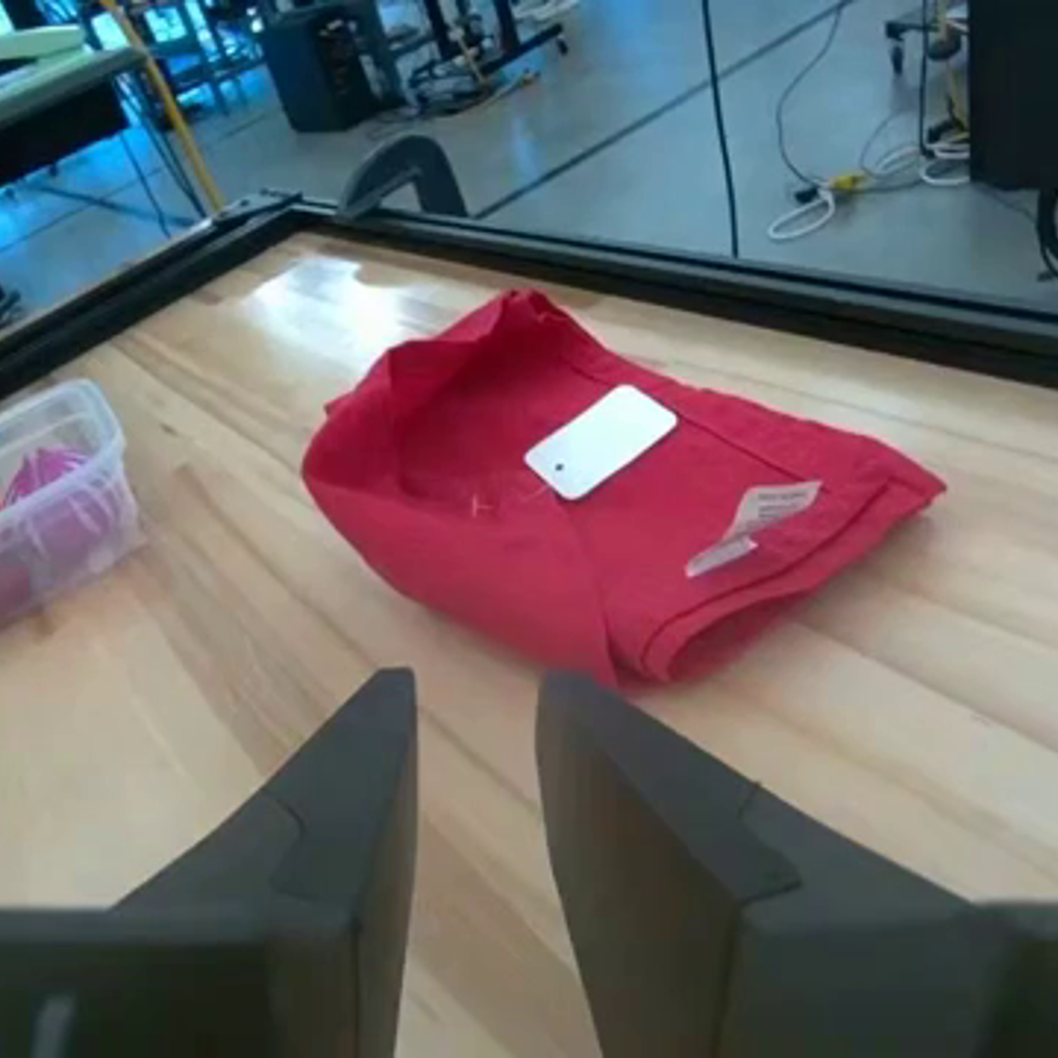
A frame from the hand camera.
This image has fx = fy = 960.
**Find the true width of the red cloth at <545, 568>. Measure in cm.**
16.3 cm

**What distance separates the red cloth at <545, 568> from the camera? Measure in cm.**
29.1 cm

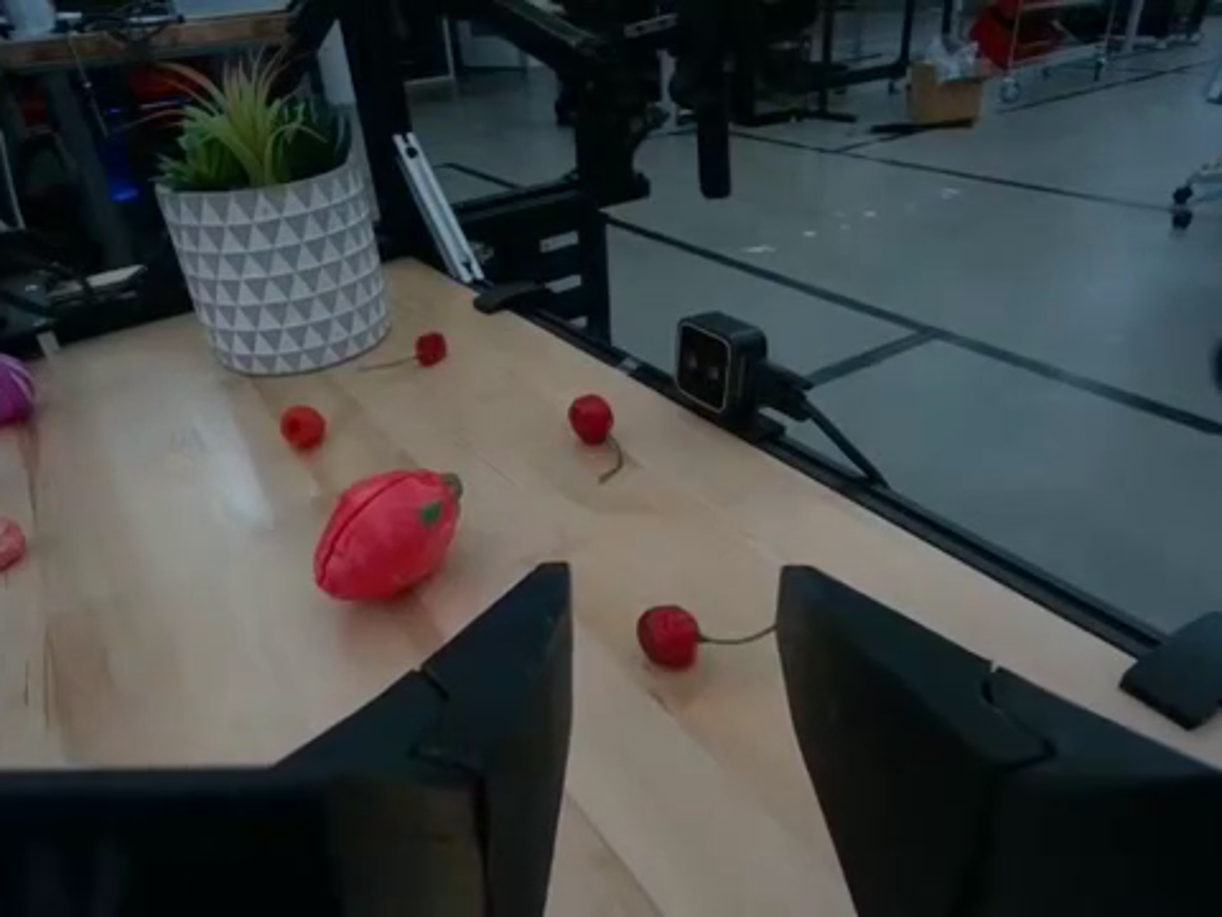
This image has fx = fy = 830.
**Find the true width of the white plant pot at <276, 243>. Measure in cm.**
12.7 cm

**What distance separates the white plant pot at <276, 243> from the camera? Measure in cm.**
52.4 cm

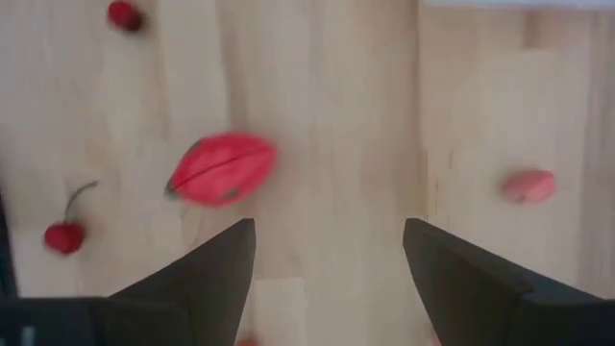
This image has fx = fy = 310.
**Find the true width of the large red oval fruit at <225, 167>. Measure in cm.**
5.2 cm

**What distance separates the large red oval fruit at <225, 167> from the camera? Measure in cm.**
19.0 cm

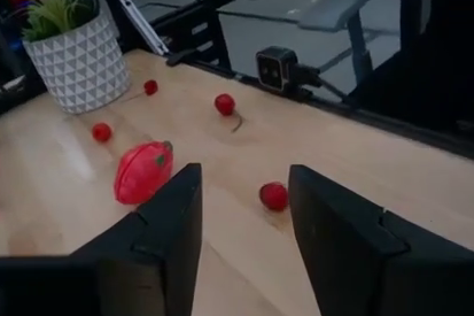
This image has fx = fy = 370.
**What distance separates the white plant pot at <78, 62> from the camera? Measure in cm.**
54.8 cm

